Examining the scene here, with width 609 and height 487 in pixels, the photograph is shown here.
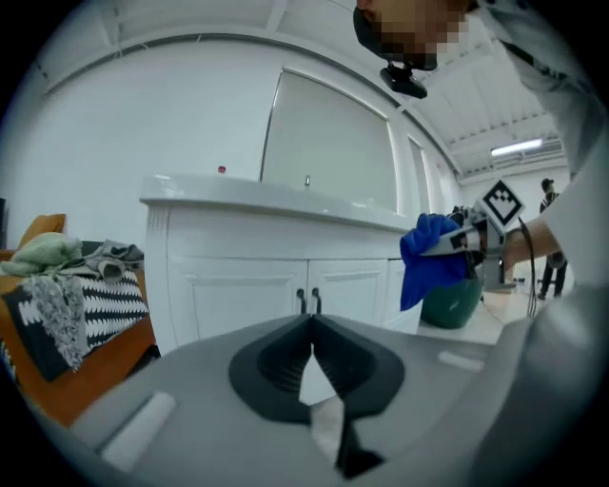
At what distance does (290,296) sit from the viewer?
12.11 inches

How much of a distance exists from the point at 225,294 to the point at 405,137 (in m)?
2.492

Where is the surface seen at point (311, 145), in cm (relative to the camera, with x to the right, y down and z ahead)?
(4.2, -80.6, 104.2)

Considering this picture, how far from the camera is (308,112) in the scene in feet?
3.399

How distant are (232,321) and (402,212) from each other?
1.835 meters

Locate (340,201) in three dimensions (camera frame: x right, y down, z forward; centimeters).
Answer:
(7.6, -9.5, 31.2)

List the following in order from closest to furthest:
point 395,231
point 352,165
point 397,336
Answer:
point 397,336, point 395,231, point 352,165

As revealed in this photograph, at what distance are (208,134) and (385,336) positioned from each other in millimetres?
1082

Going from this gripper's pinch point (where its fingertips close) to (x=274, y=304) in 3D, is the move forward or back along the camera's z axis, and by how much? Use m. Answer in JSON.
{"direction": "forward", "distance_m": 0.183}

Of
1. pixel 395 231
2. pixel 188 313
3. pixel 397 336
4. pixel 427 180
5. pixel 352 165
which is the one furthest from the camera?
pixel 427 180

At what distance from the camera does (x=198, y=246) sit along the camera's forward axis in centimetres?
23.0

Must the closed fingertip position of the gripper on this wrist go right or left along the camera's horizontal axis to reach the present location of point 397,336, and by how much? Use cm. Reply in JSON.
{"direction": "right", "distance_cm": 4.1}

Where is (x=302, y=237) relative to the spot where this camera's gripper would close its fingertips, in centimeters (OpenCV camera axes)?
(-1.8, -6.6, 20.6)

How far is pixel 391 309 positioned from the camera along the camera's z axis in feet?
1.494

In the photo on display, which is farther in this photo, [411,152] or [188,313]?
[411,152]

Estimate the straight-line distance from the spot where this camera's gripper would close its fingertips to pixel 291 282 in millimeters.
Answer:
206

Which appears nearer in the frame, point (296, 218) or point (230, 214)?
point (230, 214)

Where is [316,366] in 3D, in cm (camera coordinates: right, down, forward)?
(2.8, 34.9, 32.9)

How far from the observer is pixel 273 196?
0.252 meters

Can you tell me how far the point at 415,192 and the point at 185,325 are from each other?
2088 mm

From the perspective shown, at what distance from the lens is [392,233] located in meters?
0.454

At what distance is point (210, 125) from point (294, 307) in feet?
3.522

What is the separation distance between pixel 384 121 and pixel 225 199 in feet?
8.054

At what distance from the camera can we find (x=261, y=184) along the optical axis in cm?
24.3

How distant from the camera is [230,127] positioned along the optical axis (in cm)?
67.5

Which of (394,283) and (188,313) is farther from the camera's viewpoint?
(394,283)

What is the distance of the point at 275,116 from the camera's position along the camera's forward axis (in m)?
0.925
